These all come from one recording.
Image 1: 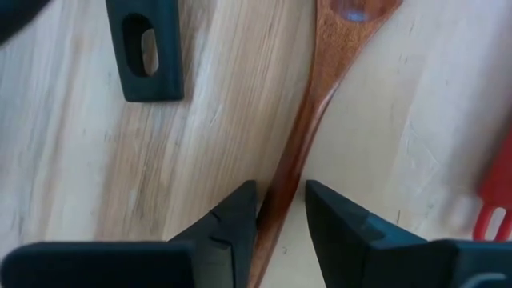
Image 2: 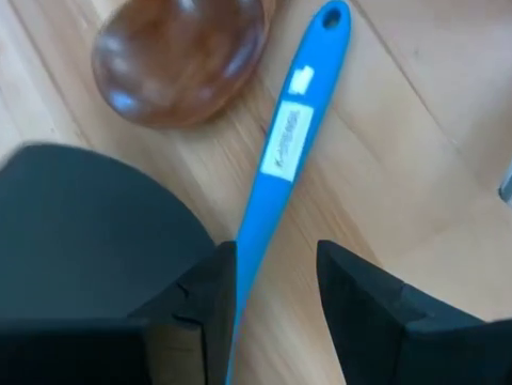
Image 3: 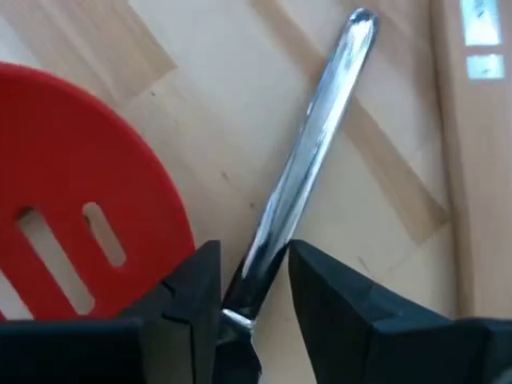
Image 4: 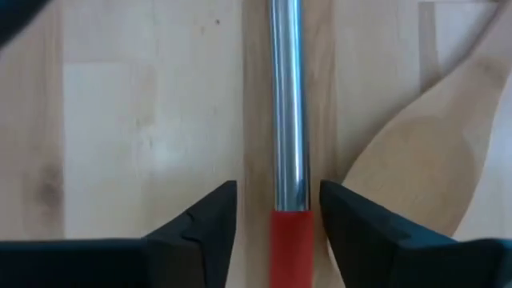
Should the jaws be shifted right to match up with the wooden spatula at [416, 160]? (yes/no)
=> Yes.
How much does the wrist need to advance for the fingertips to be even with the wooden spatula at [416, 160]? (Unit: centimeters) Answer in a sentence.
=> I'd say 2.1 centimeters.
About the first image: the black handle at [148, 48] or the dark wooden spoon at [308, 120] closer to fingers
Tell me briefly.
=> Should be the dark wooden spoon.
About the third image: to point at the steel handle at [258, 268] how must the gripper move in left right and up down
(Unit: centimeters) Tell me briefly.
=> 0.0 centimeters to the right and 0.3 centimeters down, roughly.
